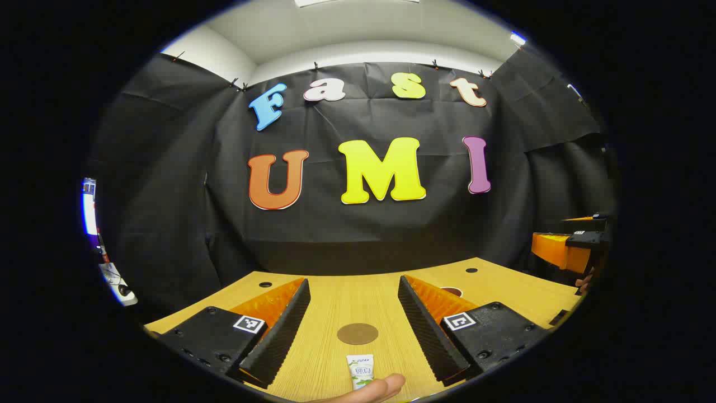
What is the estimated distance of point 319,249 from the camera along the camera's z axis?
669 millimetres

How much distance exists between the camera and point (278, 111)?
70.5 centimetres

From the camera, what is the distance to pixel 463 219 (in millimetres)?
680

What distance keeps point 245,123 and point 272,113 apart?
152mm

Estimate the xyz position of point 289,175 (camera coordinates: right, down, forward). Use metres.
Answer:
(-0.271, -0.142, 0.688)

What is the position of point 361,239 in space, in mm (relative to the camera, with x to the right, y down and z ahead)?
(23, 148, 675)

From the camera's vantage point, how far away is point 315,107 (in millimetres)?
709

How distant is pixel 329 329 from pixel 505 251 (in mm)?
914

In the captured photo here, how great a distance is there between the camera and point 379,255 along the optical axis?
672 mm

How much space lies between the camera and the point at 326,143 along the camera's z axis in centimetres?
70.3

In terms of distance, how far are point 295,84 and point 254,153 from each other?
49.8cm

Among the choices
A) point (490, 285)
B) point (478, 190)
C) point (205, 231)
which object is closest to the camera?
point (490, 285)

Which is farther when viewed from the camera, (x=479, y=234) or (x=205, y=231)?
(x=479, y=234)

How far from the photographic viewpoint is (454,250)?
676 mm

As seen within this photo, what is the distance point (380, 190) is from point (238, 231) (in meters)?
0.631

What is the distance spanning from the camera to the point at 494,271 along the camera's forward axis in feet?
1.586

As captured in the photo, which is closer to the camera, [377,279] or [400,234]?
[377,279]

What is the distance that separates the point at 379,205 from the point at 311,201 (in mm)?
264

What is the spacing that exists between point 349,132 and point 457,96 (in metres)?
0.638

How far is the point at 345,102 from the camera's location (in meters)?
0.710

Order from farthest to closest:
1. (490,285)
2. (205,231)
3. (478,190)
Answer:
(478,190)
(205,231)
(490,285)

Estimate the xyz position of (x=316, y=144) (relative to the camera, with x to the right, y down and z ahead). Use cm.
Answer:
(-16.4, -29.7, 70.4)

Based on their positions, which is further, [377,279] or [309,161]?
[309,161]
